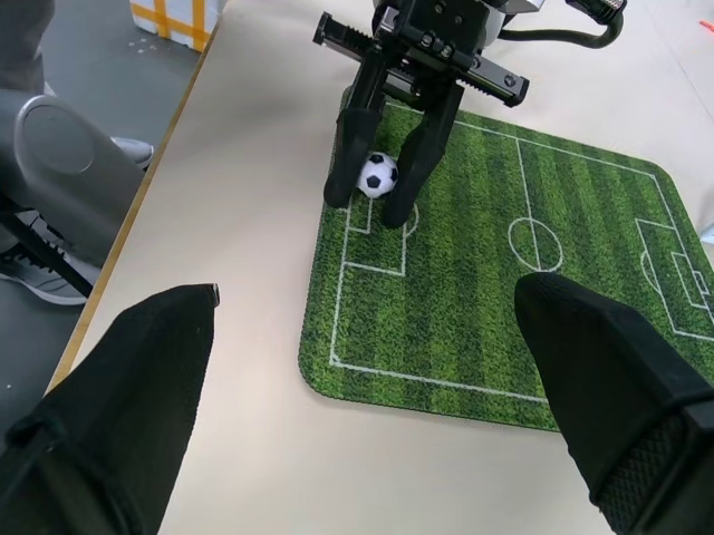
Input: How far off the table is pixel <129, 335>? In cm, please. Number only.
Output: 9.7
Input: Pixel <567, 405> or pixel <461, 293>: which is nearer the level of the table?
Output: pixel <461, 293>
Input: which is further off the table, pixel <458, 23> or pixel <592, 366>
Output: pixel <592, 366>
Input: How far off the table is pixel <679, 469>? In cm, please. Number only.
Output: 11.6
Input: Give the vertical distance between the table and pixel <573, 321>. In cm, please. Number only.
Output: 10.8
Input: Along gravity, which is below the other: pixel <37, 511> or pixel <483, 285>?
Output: pixel <483, 285>
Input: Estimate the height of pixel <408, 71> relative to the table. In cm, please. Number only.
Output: 4.5
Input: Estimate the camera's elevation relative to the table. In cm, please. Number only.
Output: 16.9
